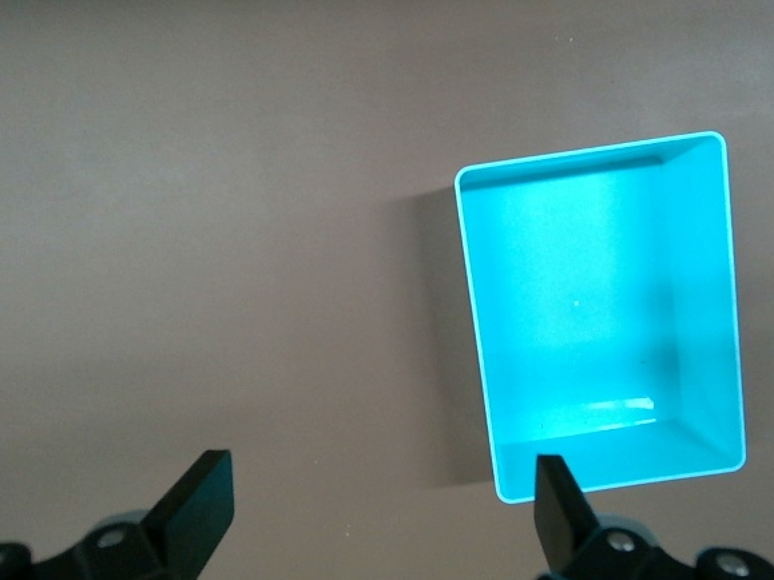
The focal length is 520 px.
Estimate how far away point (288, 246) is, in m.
0.57
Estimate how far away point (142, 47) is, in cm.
54.3
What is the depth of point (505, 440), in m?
0.60
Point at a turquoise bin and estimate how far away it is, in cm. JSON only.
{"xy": [599, 259], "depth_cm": 57.5}
